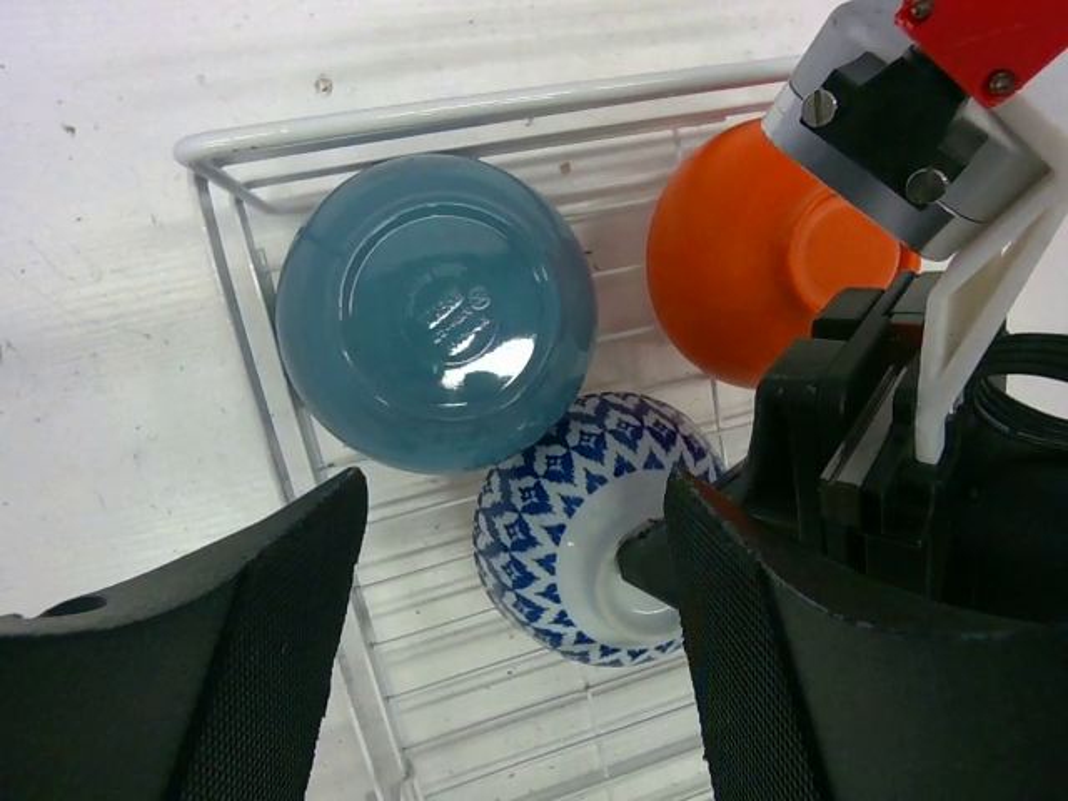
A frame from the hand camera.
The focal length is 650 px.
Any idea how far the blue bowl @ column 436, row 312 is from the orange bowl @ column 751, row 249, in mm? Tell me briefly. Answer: About 111 mm apart.
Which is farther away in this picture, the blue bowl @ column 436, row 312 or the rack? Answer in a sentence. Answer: The rack is farther.
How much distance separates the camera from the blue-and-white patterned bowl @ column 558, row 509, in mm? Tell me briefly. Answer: About 227 mm.
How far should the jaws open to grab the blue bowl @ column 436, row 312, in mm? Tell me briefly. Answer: Maybe 104 mm.
